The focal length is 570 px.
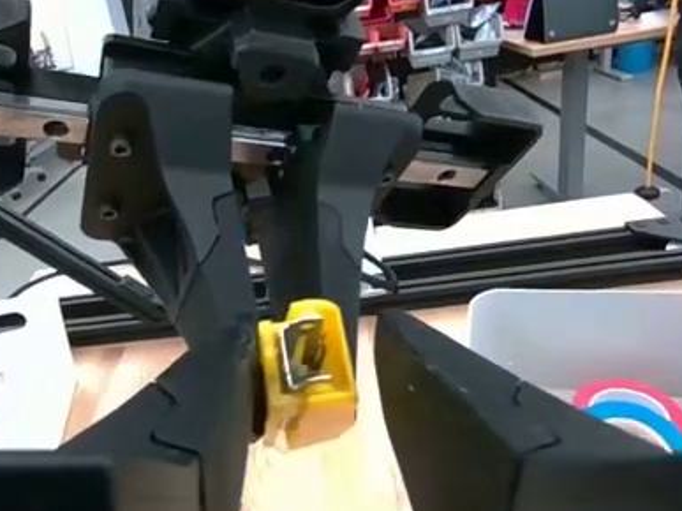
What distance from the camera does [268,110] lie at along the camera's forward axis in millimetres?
157

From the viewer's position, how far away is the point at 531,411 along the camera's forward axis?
70mm

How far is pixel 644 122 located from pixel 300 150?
3.818 m

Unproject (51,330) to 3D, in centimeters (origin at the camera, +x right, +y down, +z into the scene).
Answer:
(-25.0, 6.5, 46.6)

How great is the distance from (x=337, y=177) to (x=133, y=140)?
0.167 ft

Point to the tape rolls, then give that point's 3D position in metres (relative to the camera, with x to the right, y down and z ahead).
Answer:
(624,407), at (0.154, 0.084, 0.343)

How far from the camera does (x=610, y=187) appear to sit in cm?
275.2

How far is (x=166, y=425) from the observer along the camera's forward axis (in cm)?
6.1

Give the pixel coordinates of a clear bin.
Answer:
(538, 328)

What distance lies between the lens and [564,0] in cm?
192.0

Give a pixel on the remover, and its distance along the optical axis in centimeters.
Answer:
(307, 376), 9.7 centimeters

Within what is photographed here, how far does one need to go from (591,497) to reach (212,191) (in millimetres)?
98

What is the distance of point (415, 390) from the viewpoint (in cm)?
8.7

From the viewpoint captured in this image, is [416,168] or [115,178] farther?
[416,168]

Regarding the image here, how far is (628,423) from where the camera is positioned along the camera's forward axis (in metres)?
0.338

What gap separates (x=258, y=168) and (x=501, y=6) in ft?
7.174

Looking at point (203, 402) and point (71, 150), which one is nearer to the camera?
point (203, 402)

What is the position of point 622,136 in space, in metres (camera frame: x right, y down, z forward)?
(1.516, -0.655, 3.342)

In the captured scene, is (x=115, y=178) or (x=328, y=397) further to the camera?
(x=115, y=178)

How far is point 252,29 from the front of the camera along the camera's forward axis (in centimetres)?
14.6
